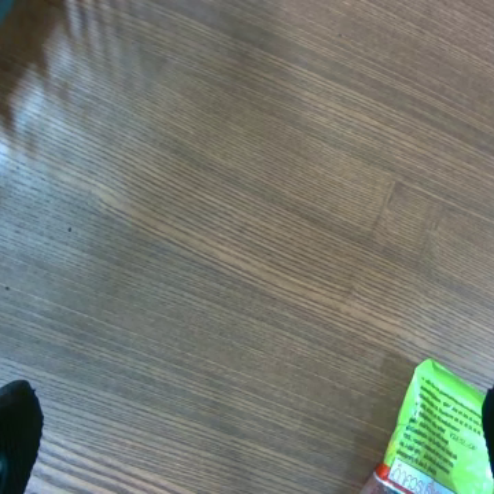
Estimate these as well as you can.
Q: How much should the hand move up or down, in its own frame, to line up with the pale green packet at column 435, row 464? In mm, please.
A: down 148 millimeters
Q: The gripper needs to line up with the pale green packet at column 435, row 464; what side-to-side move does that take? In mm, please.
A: right 96 millimeters
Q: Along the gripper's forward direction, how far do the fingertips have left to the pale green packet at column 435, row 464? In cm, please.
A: 10.0 centimeters
